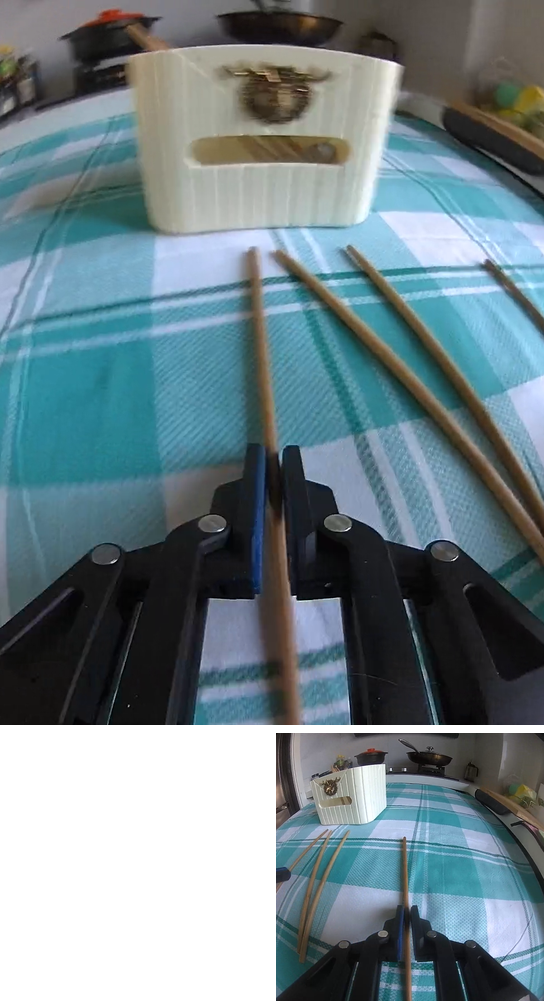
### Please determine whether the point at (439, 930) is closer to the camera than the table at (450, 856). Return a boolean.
true

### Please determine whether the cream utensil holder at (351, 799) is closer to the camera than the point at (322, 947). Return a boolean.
false

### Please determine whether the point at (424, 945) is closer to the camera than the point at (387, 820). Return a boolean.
true

